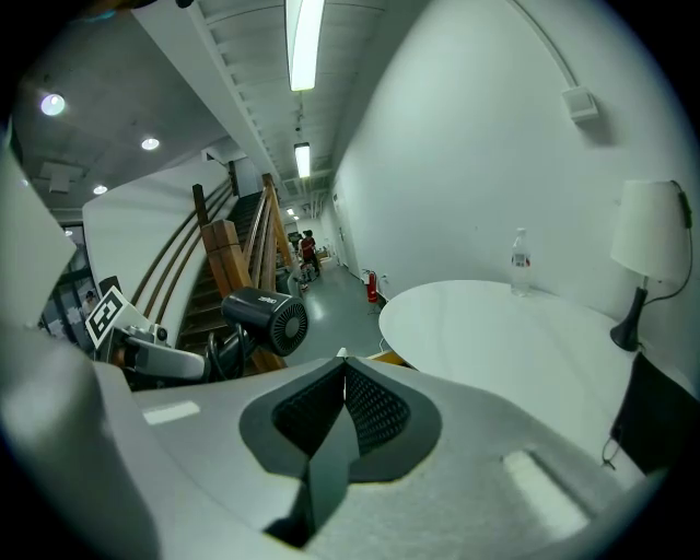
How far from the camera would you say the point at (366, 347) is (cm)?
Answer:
147.3 centimetres
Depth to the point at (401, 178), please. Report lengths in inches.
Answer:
41.8 inches
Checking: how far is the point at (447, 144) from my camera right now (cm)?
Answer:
59.5 centimetres
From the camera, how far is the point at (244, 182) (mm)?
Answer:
4493 millimetres
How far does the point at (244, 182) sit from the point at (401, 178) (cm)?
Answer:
564.9 centimetres
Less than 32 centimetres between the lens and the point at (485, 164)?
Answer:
nope
